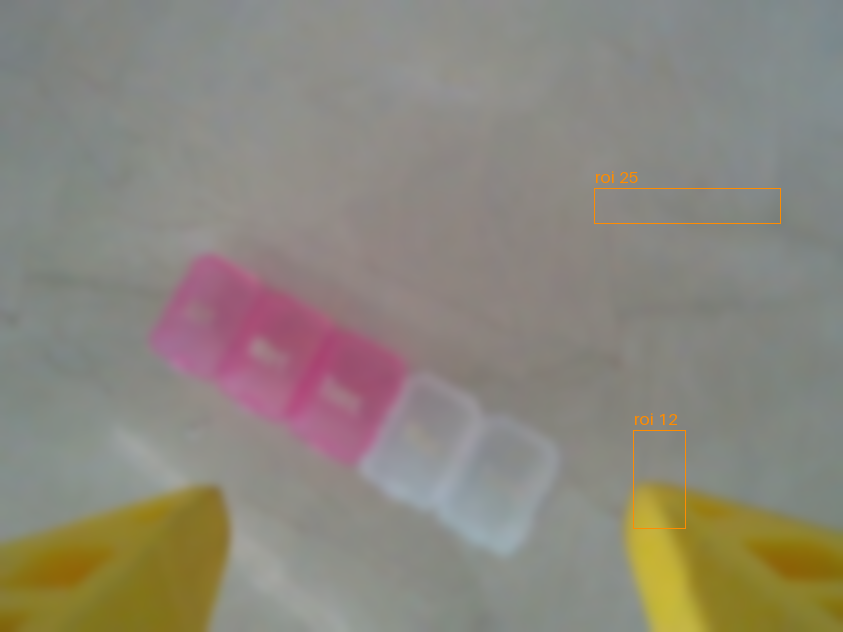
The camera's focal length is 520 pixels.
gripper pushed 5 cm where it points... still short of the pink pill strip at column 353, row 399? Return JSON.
{"answer": true}
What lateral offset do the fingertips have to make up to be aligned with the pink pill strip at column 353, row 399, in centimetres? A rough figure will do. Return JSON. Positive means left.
{"left_cm": 2}
